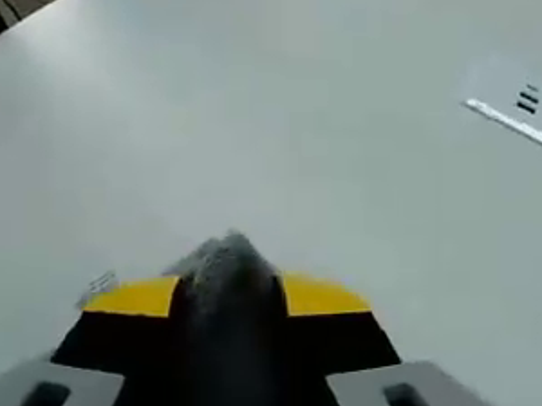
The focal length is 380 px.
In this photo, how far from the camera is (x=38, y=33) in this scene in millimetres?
327

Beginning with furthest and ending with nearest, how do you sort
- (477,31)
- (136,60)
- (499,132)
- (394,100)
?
(136,60) → (477,31) → (394,100) → (499,132)

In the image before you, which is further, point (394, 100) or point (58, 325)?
point (394, 100)

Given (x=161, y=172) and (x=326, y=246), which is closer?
(x=326, y=246)

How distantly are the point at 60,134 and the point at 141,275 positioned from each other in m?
0.129

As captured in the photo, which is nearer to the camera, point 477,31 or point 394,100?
point 394,100

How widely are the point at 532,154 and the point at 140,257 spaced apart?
20.7 centimetres

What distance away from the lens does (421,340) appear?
137mm

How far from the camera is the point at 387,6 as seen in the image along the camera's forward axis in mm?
264

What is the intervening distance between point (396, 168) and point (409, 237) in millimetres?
38

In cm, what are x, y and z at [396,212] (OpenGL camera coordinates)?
(5.7, -0.6, -17.0)

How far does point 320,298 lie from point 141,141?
0.157 metres

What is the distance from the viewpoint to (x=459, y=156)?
180 mm

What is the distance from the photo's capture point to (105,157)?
210 millimetres

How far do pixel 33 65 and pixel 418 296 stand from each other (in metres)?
0.350

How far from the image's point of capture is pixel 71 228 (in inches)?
7.26

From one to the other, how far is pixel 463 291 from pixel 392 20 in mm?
201

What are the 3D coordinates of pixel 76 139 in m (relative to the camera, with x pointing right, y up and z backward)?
(-0.124, 0.037, -0.222)

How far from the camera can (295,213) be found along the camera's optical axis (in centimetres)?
17.7

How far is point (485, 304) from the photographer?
0.457ft

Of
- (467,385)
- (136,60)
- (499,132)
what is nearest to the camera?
(467,385)

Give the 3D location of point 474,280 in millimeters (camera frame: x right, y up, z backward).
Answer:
(86, -38, -146)

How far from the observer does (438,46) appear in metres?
0.229
